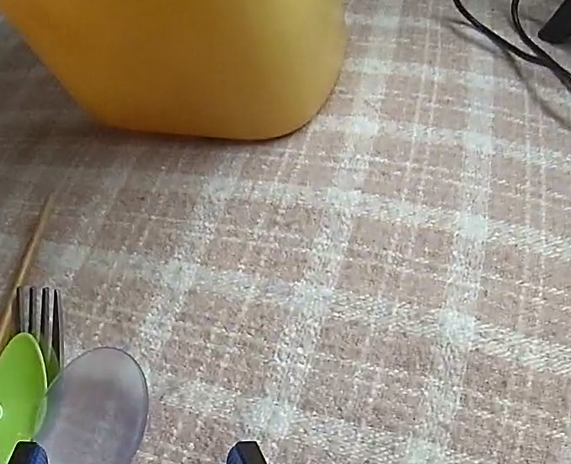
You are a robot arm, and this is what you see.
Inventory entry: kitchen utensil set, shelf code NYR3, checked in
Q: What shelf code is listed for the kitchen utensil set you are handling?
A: NYR3
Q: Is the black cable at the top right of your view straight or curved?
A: curved
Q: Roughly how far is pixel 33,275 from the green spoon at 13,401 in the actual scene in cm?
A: 5.8
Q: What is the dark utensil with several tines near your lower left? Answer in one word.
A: fork
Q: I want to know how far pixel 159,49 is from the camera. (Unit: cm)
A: 17.3
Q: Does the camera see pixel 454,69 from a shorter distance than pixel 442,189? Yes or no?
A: No
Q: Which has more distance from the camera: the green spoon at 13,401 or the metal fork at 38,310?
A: metal fork
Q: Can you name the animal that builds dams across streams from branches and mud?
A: the beaver
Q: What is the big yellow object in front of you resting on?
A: a checked cloth
